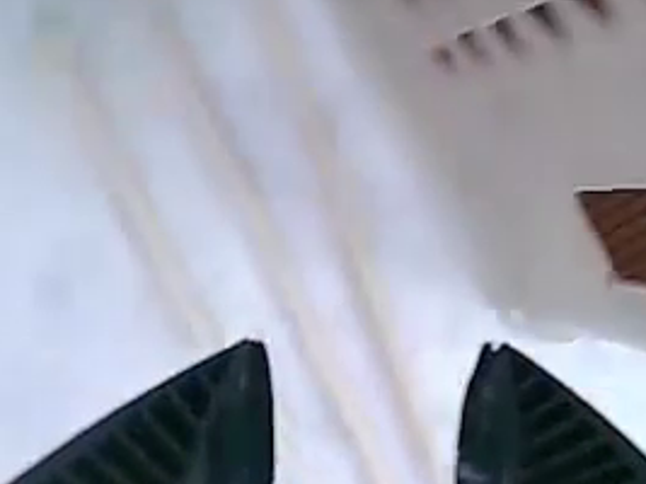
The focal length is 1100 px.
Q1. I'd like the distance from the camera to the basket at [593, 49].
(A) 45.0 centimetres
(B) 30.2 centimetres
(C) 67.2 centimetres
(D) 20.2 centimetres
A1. (D) 20.2 centimetres

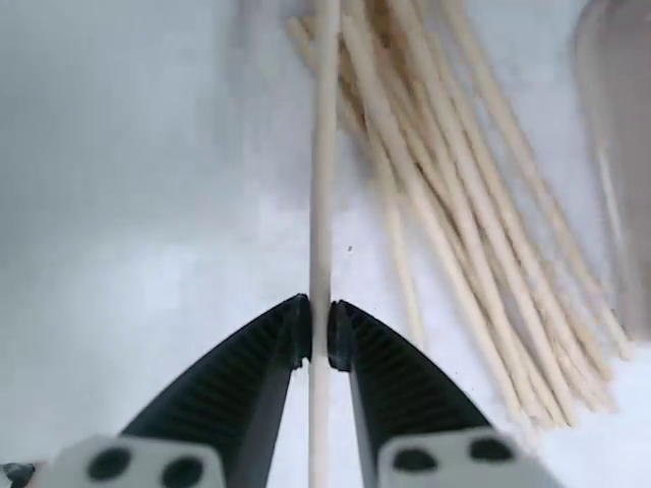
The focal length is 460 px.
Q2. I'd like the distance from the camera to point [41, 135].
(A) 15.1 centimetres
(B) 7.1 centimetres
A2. (A) 15.1 centimetres

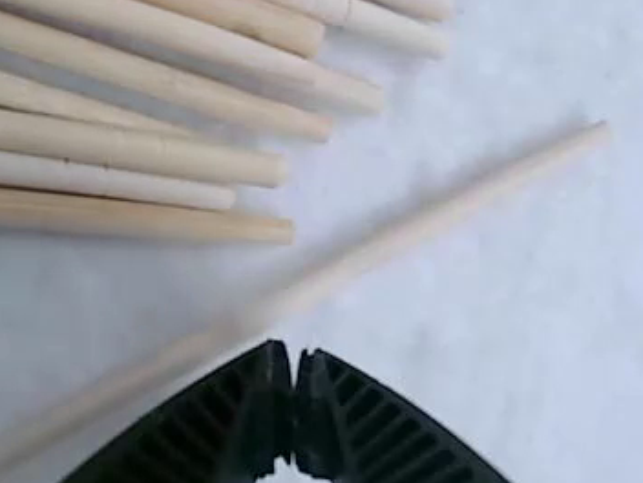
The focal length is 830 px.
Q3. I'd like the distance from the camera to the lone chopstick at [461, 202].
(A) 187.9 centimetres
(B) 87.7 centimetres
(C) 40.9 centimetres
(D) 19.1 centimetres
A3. (D) 19.1 centimetres

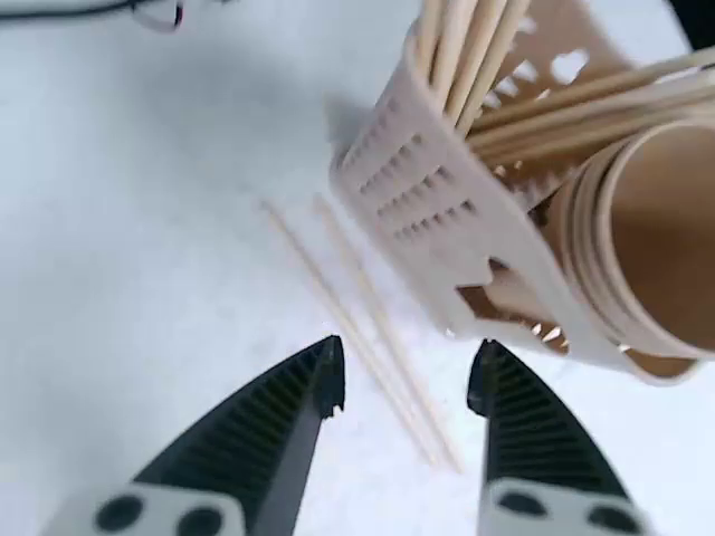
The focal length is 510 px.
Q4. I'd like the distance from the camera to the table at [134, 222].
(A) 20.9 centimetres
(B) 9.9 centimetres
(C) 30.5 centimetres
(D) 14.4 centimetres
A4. (C) 30.5 centimetres

